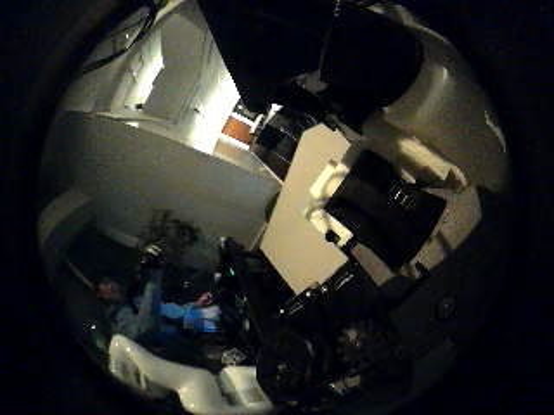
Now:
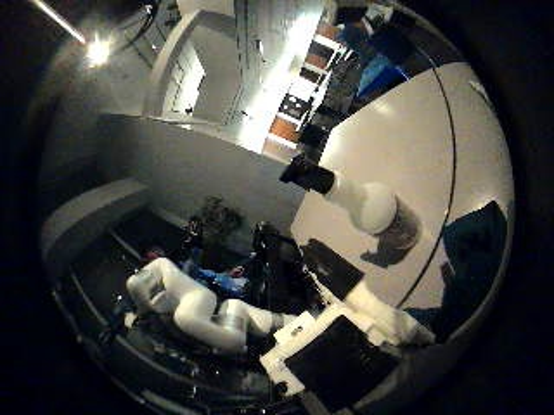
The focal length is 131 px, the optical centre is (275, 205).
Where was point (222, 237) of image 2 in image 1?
[177, 254]
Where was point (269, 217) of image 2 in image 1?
[223, 228]
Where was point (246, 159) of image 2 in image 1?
[199, 163]
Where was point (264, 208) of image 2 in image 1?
[217, 219]
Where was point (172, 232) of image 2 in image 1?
[118, 252]
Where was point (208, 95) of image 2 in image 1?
[163, 90]
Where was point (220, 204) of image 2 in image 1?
[170, 217]
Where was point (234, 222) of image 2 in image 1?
[188, 236]
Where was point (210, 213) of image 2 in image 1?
[160, 228]
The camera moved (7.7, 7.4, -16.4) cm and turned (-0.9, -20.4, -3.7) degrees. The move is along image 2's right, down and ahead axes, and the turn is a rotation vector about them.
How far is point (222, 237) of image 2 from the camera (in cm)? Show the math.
In image 1: (177, 254)
Lens distortion: too large to triangulate
Depth by eye ≈ 230.6 cm
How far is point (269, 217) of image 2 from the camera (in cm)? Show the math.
In image 1: (223, 228)
Lens distortion: small
Without the rotation = (223, 228) rotated by (0.9, 20.4, 3.7) degrees = (271, 223)
Parallax in y = 223 - 217 = 6 px, too small to triangulate
Depth by eye ≈ 227.0 cm
